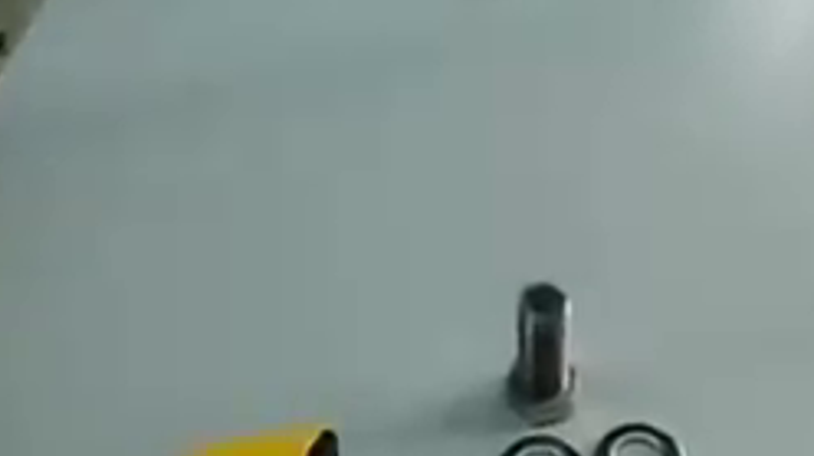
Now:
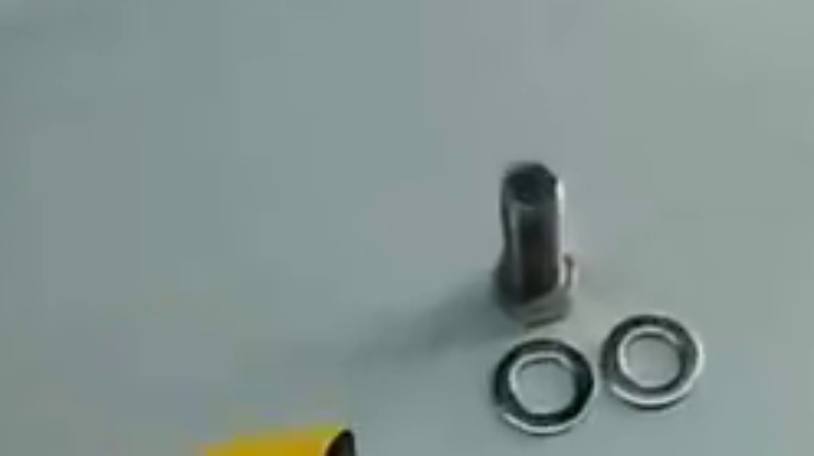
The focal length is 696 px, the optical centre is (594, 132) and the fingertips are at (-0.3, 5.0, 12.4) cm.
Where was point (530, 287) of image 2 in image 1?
[539, 389]
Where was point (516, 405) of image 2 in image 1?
out of view
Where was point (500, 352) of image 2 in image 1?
[505, 443]
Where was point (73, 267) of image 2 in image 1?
[121, 325]
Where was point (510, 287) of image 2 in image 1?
[521, 388]
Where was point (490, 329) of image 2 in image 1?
[498, 423]
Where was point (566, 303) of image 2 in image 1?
[568, 407]
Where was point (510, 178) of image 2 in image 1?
[527, 293]
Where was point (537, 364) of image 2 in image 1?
out of view
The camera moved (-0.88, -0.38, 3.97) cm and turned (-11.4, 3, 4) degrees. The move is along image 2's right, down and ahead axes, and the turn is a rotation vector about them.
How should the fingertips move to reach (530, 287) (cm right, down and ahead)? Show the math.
Match in image 1: (539, 389)
Lens distortion: too large to triangulate
Depth: about 23.9 cm
Right of the camera = (x - centre x) * depth / focal length = (530 - 594) * 23.9 / 696 = -2.2 cm
Down from the camera = (y - centre y) * depth / focal length = (287 - 132) * 23.9 / 696 = 5.3 cm
Offset = (right, down, depth) - fingertips = (-2.2, 5.3, 23.9) - (-0.3, 5.0, 12.4) = (-1.9, 0.3, 11.5) cm
Would the fingertips close on that exact spot? no
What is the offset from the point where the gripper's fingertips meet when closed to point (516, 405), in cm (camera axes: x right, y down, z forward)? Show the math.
Match in image 1: out of view, so can't triangulate
Depth: about 22.9 cm
Right of the camera: about -2.7 cm
Down from the camera: about 9.5 cm
Offset = (right, down, depth) - fingertips = (-2.7, 9.5, 22.9) - (-0.3, 5.0, 12.4) = (-2.4, 4.5, 10.5) cm
Would the fingertips close on that exact spot? no
